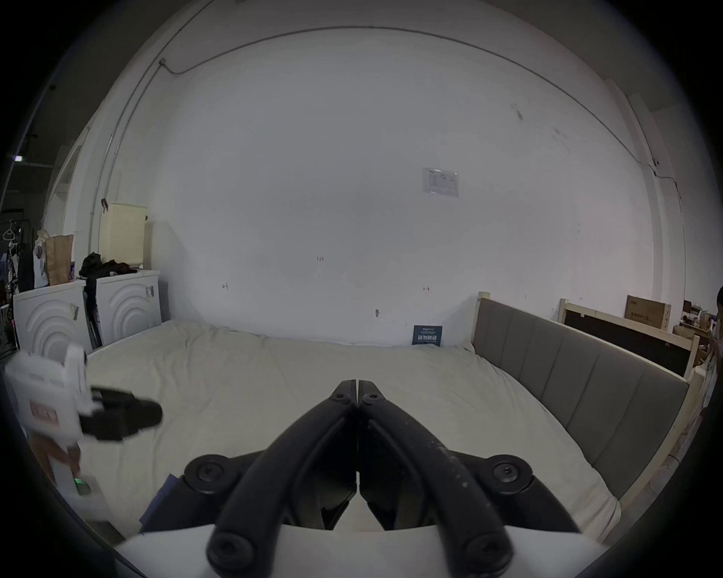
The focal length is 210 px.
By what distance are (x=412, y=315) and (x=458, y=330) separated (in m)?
0.313

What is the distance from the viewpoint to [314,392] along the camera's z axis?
0.671 meters

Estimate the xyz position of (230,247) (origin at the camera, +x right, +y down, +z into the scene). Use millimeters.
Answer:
(-831, -270, 1172)

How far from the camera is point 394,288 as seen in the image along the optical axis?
3.903 ft

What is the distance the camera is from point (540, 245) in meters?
1.137

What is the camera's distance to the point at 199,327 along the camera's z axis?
1.054 meters

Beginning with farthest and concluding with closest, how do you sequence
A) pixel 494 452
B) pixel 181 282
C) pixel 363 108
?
pixel 181 282
pixel 363 108
pixel 494 452

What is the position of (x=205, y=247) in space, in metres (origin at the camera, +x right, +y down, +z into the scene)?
(-1.049, -0.288, 1.174)

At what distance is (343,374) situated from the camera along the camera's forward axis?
0.813m

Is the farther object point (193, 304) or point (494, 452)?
point (193, 304)

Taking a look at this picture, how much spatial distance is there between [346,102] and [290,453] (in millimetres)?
1604

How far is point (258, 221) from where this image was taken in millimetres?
1152

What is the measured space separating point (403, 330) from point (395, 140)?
3.769 feet

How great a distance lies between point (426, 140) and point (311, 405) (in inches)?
58.07

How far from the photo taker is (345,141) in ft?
3.555

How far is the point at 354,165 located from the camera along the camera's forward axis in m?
1.106

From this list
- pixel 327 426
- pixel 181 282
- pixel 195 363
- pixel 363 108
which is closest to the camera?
pixel 327 426

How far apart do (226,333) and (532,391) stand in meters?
1.485

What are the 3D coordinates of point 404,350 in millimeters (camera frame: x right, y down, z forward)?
(225, 323, 1093)

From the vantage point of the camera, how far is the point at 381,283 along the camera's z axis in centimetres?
118.7

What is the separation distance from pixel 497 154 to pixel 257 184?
5.210 ft

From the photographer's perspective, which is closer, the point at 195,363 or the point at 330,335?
the point at 195,363
